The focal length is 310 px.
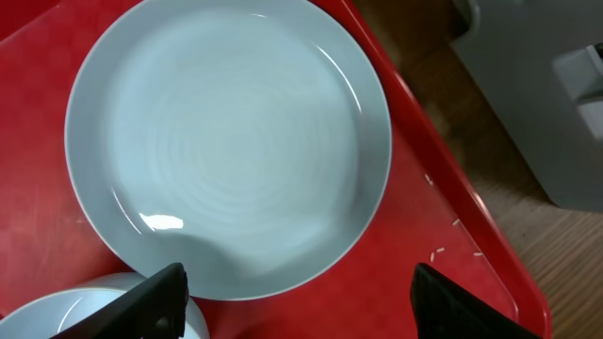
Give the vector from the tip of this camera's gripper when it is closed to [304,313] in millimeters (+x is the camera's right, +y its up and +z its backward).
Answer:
(3, -66, -118)

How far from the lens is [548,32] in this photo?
0.159 metres

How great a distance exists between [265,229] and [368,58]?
129mm

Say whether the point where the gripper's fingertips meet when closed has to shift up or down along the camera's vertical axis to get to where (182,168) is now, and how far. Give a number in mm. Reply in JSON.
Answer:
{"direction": "up", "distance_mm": 35}

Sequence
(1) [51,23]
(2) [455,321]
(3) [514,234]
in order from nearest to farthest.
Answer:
1. (2) [455,321]
2. (1) [51,23]
3. (3) [514,234]

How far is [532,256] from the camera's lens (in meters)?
0.240

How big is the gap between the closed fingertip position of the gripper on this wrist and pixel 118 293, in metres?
0.106

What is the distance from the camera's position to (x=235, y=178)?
19.6cm

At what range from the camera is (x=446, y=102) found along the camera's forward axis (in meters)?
0.218

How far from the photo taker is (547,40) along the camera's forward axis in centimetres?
16.2

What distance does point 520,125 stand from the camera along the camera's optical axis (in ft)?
0.701

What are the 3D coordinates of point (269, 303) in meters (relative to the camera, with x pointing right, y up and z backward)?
(-0.022, -0.091, -0.209)

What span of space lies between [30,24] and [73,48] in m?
0.024

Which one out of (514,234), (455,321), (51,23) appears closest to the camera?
(455,321)

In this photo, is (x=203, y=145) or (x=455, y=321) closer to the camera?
(x=455, y=321)

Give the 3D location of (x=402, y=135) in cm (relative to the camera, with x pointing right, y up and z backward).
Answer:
(7.0, 2.5, -21.2)

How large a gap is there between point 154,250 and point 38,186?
79mm

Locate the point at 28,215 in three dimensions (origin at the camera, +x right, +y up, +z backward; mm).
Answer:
(-164, -27, -181)

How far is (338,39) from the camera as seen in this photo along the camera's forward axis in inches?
7.17

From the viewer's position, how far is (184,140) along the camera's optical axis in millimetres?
189

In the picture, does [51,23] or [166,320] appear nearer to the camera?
[166,320]

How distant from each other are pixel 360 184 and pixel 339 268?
62 mm

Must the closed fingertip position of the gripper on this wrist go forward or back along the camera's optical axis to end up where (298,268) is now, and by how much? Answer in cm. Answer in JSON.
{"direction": "forward", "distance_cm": 10.2}

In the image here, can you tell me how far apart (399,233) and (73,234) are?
0.213 m

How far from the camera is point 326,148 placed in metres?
0.203

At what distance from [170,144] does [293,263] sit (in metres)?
0.109
